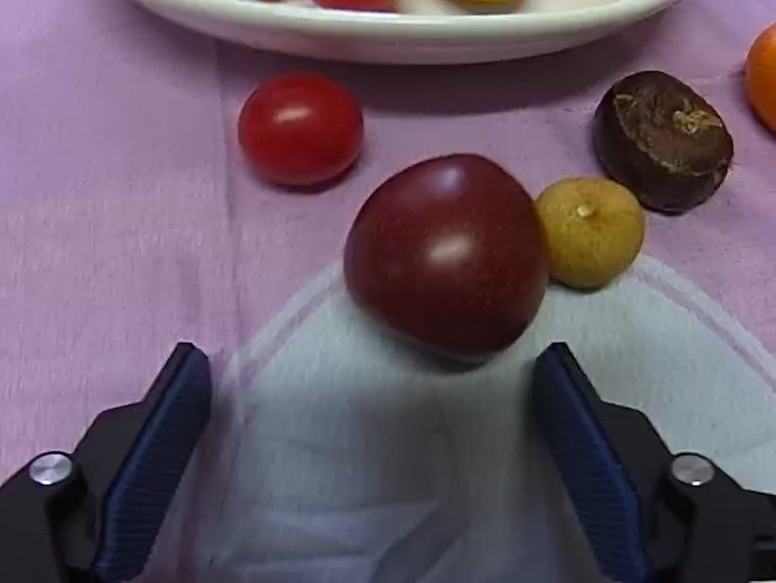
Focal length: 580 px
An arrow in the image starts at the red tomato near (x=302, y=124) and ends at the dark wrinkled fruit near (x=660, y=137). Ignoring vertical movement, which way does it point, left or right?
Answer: right
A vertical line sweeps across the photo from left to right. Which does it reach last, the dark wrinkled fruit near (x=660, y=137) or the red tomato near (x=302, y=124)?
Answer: the dark wrinkled fruit
